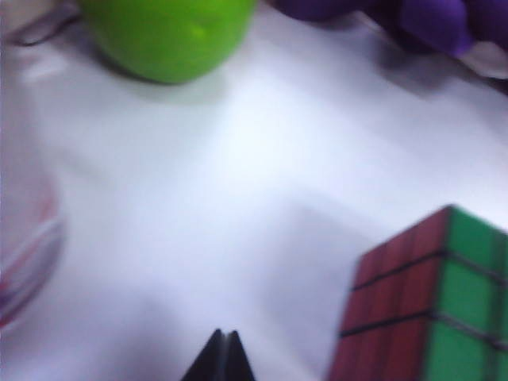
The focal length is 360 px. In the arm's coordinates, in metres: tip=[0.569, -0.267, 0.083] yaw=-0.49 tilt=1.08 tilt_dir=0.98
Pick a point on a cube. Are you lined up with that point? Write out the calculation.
Cube: at (425, 319)
Where the gripper would land if lowered straight down: (212, 357)
Offset right in the picture: about 0.049 m
Offset up in the picture: about 0.004 m
Picture right, in the arm's axes = (cos(yaw), sin(yaw)) = (cos(-0.49), sin(-0.49)) = (0.882, -0.471)
Picture up, in the arm's axes = (-sin(yaw), cos(yaw)) = (0.471, 0.882)
Move = offset right * picture right + offset up * picture up = 0.049 * (0.882, -0.471) + 0.004 * (0.471, 0.882) = (0.045, -0.020) m
Goal = tip + move = (0.569, -0.267) + (0.045, -0.020) = (0.614, -0.287) m
Length of the move = sqrt(0.045^2 + (-0.020)^2) = 0.049 m
Lined up (within 0.02 m)? 0.049 >= 0.02, so no
